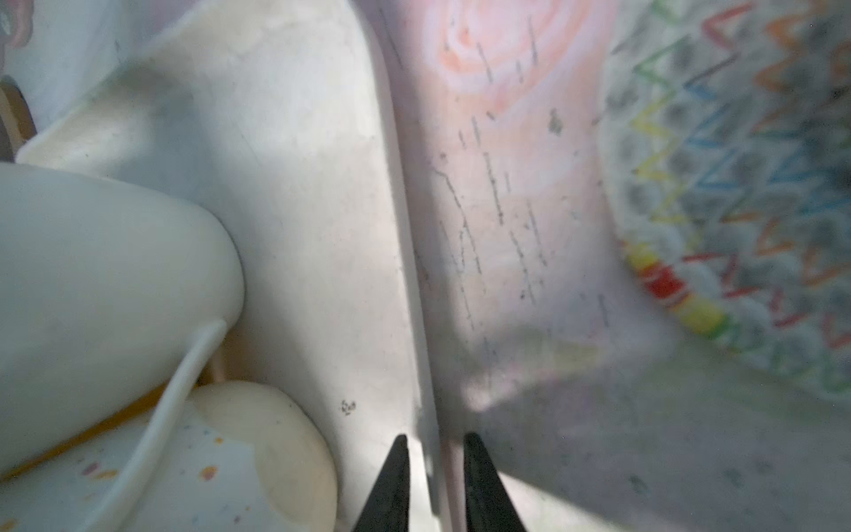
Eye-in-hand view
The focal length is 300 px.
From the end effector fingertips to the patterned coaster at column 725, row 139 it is 10 cm.
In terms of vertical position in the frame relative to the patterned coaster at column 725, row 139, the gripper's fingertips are further down.
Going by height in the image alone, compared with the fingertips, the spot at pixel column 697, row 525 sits lower.
